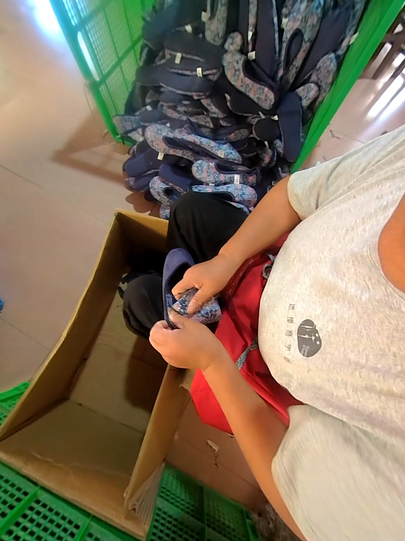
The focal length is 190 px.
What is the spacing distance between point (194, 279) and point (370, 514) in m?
0.30

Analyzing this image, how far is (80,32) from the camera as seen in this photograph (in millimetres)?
787

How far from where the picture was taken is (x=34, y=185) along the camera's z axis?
101.8 cm

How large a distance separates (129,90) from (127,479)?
64.11 inches

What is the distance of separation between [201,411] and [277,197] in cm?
49.6

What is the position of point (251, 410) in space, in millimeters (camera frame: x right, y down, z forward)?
(71, 205, 277)

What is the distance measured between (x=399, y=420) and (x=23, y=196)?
1.48 m

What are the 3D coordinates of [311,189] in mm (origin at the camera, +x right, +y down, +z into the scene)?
(190, -142, 332)

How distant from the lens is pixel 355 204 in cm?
23.7

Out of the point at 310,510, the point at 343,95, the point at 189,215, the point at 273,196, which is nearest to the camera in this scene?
the point at 310,510

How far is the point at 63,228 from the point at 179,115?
768 millimetres

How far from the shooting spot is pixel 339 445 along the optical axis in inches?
7.25

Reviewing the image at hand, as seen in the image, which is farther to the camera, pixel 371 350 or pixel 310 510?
pixel 310 510

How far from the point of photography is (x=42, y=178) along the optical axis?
1.02 m

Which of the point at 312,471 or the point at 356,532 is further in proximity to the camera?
the point at 312,471

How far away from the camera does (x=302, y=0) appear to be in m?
0.65

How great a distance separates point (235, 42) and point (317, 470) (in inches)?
51.58

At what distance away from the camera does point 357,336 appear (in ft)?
0.58

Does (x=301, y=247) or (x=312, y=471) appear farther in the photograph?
(x=301, y=247)

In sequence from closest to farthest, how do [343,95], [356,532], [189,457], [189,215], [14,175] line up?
[356,532], [189,215], [343,95], [189,457], [14,175]

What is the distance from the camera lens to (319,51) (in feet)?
2.31

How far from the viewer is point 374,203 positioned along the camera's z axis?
0.21m

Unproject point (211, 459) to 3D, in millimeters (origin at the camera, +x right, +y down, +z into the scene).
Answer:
(35, 694, 700)
